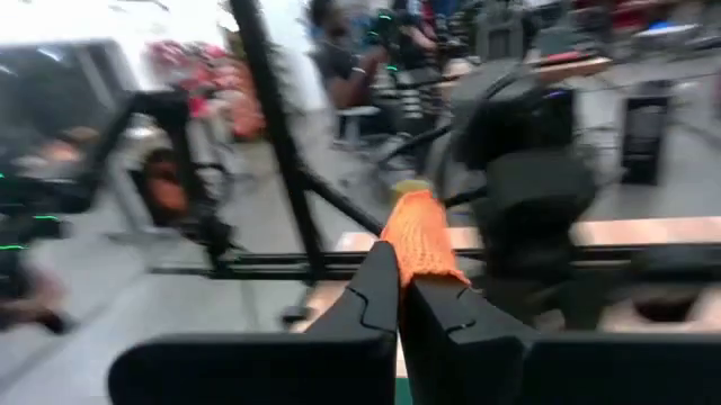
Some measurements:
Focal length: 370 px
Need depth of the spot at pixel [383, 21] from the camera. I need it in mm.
2784 mm
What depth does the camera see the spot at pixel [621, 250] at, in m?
0.612 m
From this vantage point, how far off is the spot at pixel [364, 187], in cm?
308.7 cm
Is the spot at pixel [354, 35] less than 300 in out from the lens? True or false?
true
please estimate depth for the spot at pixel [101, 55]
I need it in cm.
360.9 cm
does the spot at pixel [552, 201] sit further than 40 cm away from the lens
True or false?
false
